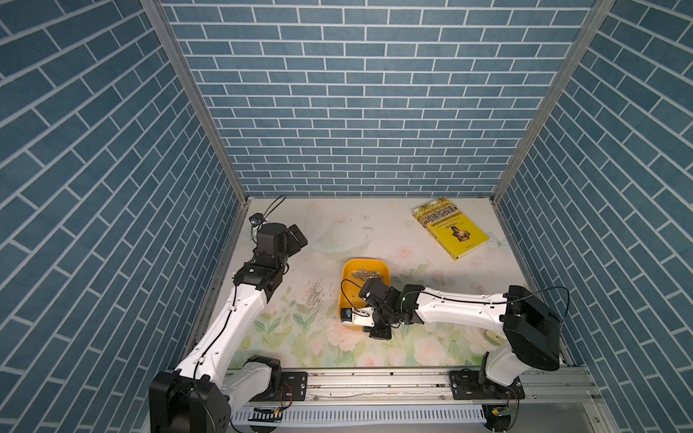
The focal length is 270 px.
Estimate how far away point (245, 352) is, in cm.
81.0
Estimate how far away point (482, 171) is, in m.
1.175
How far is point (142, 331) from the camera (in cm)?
68.7
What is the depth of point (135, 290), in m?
0.662
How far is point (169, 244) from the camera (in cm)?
78.2
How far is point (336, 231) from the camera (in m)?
1.108
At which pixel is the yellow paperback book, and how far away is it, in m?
(460, 237), 1.054 m
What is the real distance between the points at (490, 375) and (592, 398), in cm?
37.8
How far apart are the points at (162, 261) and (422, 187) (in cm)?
101.3
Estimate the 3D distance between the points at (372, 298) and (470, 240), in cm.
57.3
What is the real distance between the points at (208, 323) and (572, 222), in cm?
120.9
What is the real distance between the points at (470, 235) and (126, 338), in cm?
110.9
